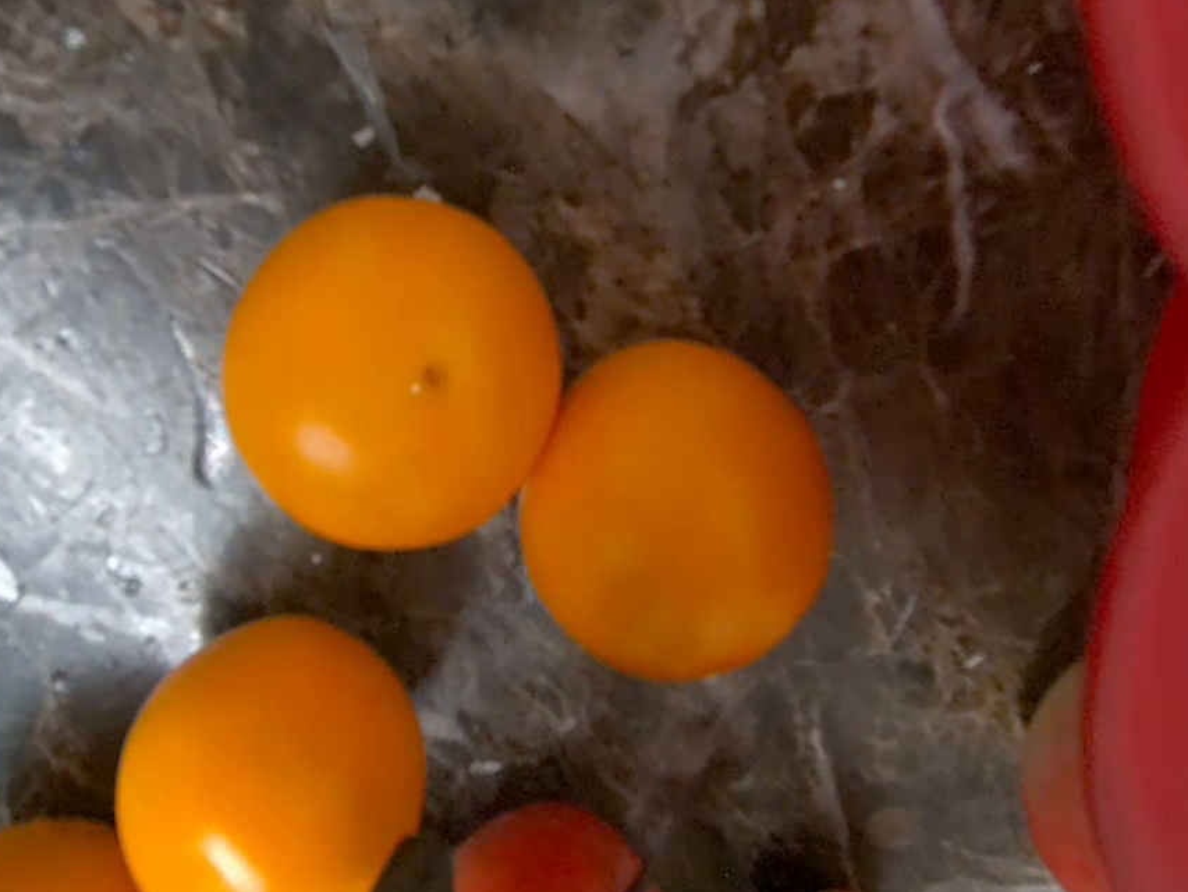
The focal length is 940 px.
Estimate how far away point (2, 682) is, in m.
0.119
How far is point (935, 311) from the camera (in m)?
0.116
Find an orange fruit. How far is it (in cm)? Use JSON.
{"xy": [387, 333], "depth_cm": 8.1}
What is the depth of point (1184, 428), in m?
0.065
